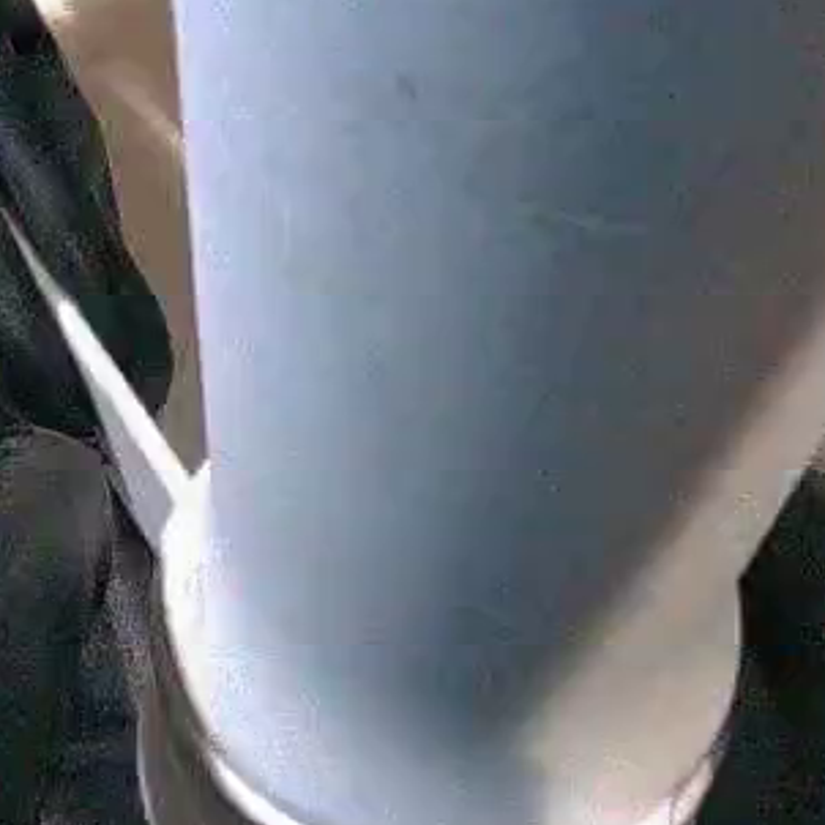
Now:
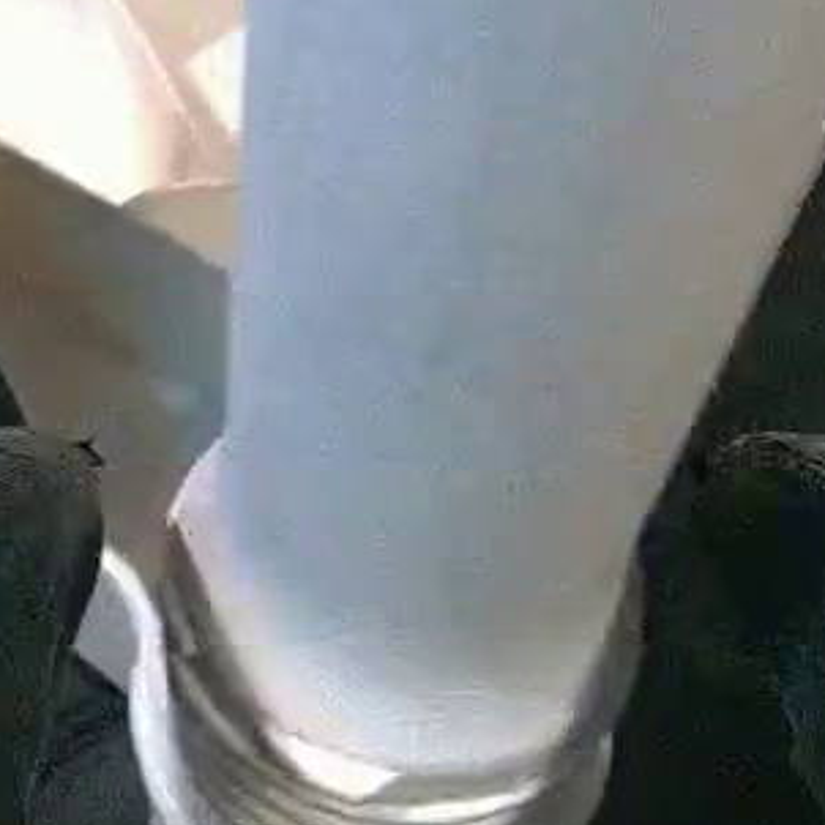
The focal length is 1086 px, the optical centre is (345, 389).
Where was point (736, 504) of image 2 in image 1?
on the gripper
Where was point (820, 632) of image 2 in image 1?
on the gripper
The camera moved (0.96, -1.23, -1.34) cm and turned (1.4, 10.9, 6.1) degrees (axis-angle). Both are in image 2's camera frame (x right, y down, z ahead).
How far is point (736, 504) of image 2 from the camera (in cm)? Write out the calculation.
Same point in image 1: it moves with the camera, so can't triangulate
Depth ≈ 9.1 cm
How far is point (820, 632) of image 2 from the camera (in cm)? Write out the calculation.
Same point in image 1: it moves with the camera, so can't triangulate
Depth ≈ 8.0 cm
